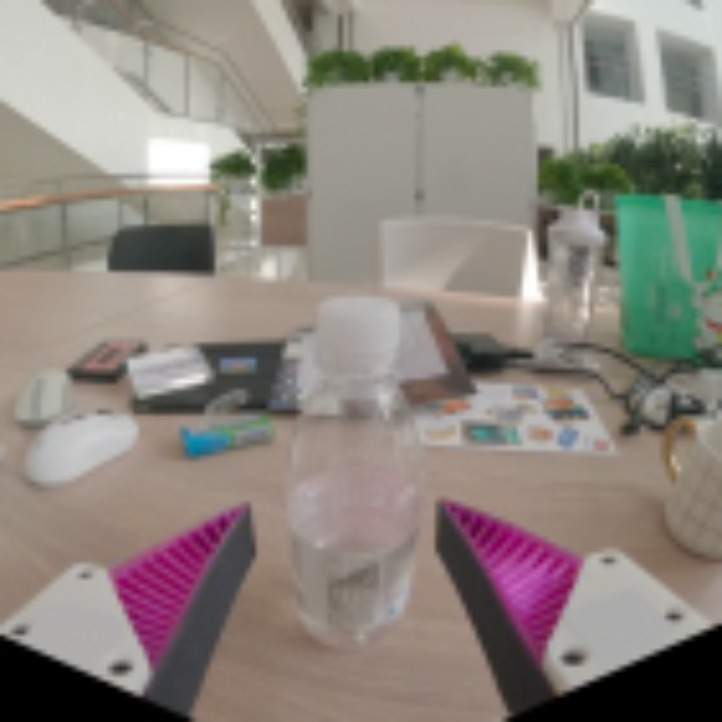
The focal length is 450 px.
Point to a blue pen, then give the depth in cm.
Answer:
(227, 437), 36.7 cm

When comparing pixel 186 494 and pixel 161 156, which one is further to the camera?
pixel 161 156

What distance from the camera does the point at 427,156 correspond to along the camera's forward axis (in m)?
2.636

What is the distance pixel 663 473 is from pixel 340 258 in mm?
2778

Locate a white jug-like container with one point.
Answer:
(355,355)

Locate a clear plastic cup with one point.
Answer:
(350,550)

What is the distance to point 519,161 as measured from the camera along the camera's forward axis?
8.284 feet

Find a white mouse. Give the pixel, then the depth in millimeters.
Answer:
[84, 442], 314 millimeters

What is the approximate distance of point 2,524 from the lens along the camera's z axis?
234 mm

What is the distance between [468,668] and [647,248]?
24.18 inches

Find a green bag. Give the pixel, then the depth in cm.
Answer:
(683,268), 51.8 cm

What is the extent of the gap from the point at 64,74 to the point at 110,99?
25.05 inches

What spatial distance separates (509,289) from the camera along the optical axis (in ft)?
3.339

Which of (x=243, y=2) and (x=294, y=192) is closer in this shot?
(x=294, y=192)

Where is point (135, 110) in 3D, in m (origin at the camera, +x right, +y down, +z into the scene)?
(-2.134, -2.348, 3.342)

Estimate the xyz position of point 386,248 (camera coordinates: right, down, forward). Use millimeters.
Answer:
(63, -273, 1065)

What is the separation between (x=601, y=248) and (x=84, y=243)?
12.902ft

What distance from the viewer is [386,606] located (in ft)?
0.583

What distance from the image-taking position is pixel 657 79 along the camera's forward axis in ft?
16.049

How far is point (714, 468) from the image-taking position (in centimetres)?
21.6

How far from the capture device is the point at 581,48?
17.351 feet

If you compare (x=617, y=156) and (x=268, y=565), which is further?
(x=617, y=156)
